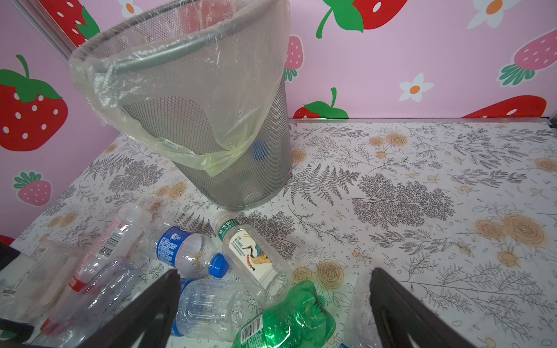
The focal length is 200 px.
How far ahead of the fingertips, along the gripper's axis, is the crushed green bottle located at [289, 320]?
2.4in forward.
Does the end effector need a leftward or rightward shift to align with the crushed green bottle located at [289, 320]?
Right.
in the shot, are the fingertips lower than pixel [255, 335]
No.
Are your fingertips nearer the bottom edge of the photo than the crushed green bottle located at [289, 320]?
No.
